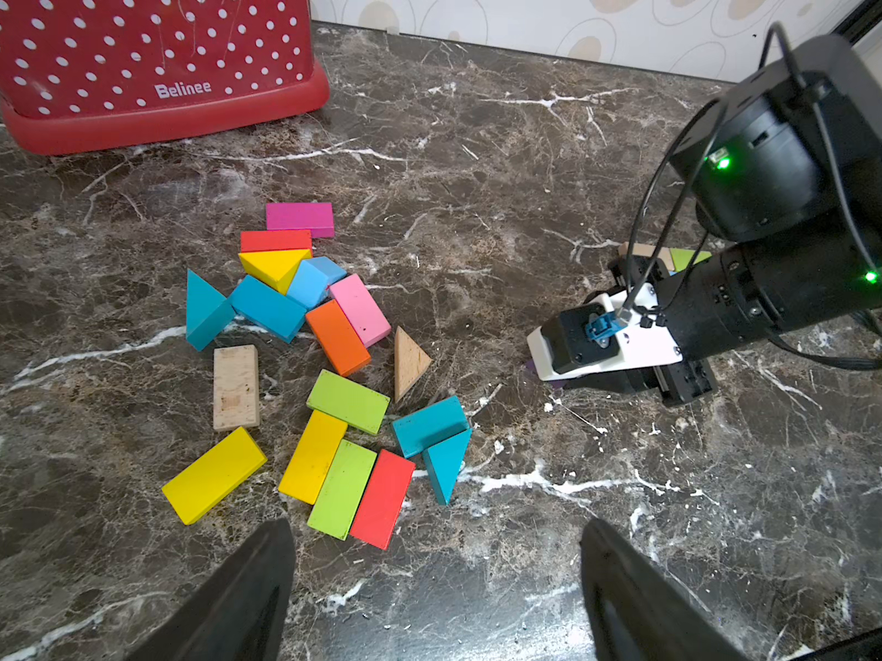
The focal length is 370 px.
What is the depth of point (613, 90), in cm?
56.3
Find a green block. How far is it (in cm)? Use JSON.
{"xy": [335, 505], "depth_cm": 26.9}
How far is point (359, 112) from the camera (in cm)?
43.5
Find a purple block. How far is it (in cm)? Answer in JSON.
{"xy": [284, 214], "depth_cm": 34.8}
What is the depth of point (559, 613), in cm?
28.8
